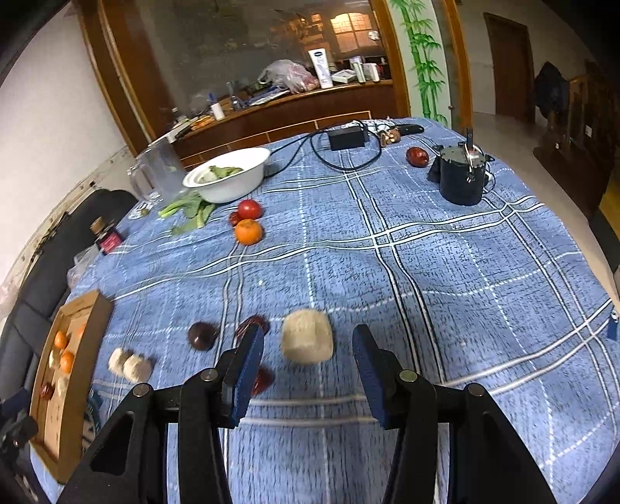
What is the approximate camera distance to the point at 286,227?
276mm

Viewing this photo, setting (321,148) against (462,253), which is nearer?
(462,253)

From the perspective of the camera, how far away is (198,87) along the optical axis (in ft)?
2.895

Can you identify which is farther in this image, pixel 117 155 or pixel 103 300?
pixel 117 155

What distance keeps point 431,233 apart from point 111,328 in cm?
41.7

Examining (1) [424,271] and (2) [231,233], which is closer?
(1) [424,271]

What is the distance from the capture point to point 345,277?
0.201 meters

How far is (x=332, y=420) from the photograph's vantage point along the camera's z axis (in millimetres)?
128

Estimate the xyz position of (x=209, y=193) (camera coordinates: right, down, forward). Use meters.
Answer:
(-0.151, -0.115, 0.337)

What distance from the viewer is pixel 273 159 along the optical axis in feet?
1.461

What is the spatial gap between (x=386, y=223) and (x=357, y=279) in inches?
3.13

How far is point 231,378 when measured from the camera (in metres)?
0.074

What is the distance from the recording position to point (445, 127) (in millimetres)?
377

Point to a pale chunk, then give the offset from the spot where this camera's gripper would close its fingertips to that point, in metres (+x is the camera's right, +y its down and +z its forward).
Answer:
[307,341], offset (-0.001, 0.010, 0.016)

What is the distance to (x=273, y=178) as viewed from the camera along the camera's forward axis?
0.381 m

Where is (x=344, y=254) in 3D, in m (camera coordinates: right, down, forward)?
(0.035, -0.012, 0.217)

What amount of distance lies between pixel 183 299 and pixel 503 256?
33.5cm

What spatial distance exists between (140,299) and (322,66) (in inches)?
33.91
